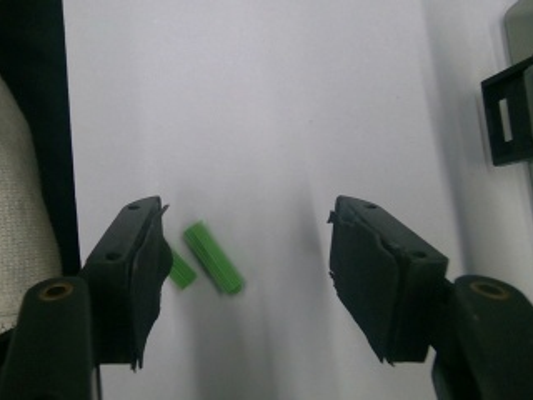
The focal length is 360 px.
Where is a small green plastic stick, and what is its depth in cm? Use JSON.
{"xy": [200, 240], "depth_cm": 11.6}
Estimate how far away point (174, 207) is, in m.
0.12
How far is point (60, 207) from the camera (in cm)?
19.5
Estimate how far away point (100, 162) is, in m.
0.13
